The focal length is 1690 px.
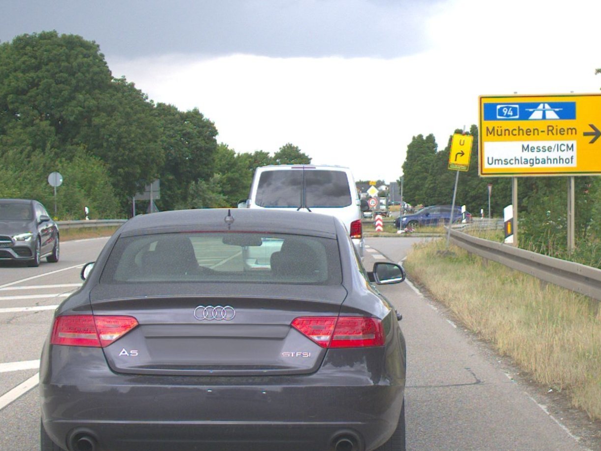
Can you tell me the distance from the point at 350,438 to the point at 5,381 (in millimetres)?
6365

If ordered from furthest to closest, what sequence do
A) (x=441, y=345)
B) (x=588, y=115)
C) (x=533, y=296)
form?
(x=588, y=115)
(x=533, y=296)
(x=441, y=345)

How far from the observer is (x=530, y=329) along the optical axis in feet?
53.6

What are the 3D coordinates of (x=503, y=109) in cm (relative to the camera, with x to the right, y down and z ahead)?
(373, -211, 3097)

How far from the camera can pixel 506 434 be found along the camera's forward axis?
1052cm

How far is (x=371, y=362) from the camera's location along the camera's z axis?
25.0 feet

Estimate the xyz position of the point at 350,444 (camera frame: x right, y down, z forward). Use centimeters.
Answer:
(22, 97, 756)

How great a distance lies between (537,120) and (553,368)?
17.9m

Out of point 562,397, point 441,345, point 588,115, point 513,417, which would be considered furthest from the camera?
point 588,115

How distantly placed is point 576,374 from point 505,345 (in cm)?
368

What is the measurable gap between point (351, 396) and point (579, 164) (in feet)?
78.2

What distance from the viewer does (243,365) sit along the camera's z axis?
7712 millimetres

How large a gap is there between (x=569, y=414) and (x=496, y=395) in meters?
1.19

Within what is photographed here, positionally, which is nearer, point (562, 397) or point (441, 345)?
point (562, 397)

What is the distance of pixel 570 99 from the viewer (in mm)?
30881

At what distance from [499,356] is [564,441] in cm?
526

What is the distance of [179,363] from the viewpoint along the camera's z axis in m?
7.57

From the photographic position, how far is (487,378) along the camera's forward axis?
1373 cm

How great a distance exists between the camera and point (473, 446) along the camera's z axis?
10.1 meters

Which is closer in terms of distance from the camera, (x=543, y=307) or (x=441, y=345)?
(x=441, y=345)

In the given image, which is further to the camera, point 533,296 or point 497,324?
point 533,296

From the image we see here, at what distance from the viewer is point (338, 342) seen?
7601 millimetres

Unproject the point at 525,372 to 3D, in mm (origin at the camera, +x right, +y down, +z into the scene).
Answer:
(1879, 1220, 14087)
